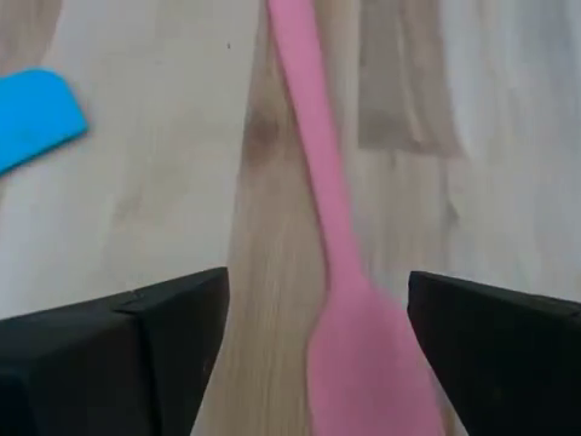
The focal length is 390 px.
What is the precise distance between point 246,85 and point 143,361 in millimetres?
126

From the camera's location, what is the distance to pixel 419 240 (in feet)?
0.461

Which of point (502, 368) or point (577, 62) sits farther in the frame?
point (577, 62)

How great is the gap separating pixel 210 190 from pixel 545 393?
115 mm

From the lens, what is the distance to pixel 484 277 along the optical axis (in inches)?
5.38

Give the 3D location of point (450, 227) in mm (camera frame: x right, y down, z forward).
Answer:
(57, 3, 142)

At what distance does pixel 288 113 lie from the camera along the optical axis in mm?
155

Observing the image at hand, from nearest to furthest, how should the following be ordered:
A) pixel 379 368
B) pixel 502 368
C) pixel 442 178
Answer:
pixel 502 368 < pixel 379 368 < pixel 442 178

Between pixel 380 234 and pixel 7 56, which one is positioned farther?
pixel 7 56

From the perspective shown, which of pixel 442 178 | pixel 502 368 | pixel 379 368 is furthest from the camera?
pixel 442 178

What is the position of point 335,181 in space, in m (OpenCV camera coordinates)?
(0.017, -0.014, 0.147)

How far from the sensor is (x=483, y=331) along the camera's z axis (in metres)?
0.078

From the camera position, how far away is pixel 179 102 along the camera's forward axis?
157mm

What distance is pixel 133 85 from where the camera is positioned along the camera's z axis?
159mm

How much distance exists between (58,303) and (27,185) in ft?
0.158

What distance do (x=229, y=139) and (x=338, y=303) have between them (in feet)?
0.242

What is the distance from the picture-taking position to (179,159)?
0.491 feet

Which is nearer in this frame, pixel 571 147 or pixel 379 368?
pixel 379 368

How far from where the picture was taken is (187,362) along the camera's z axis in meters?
0.075

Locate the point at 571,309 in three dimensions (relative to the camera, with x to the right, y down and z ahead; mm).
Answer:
(47, 15, 66)

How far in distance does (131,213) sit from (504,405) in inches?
4.97

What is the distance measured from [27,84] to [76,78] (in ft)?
0.062

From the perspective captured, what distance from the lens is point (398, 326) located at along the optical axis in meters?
0.131
